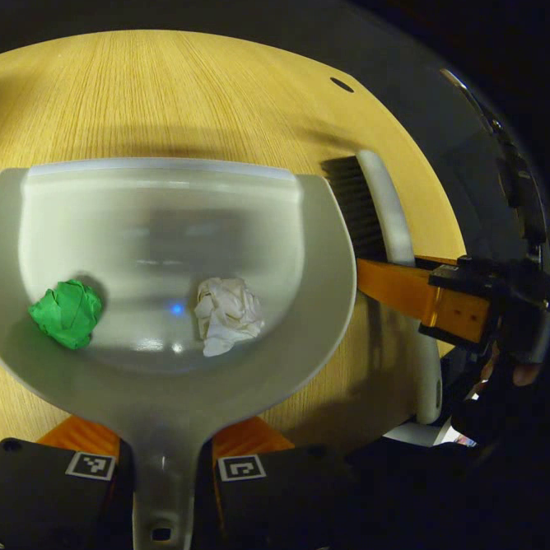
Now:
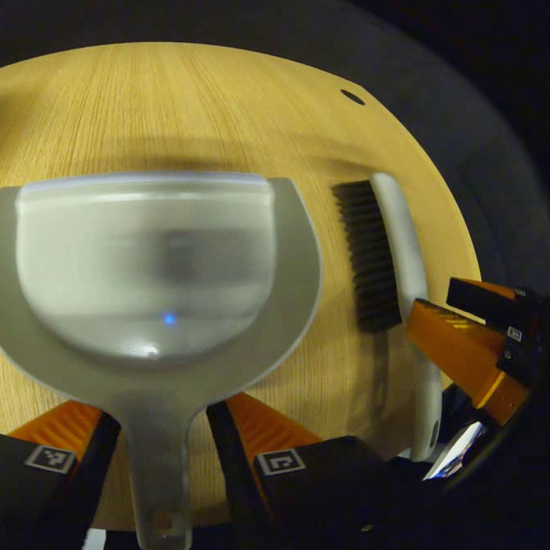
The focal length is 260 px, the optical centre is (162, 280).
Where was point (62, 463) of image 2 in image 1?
on the gripper
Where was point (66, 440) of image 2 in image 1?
on the gripper
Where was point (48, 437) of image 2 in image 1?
on the gripper
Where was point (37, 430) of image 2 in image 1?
on the gripper
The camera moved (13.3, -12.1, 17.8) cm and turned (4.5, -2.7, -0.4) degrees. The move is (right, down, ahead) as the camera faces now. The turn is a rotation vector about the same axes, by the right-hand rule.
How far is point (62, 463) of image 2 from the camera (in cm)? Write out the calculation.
In image 1: it moves with the camera, so can't triangulate
Depth by eye ≈ 5.7 cm
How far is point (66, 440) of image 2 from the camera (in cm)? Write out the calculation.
In image 1: it moves with the camera, so can't triangulate
Depth by eye ≈ 7.6 cm
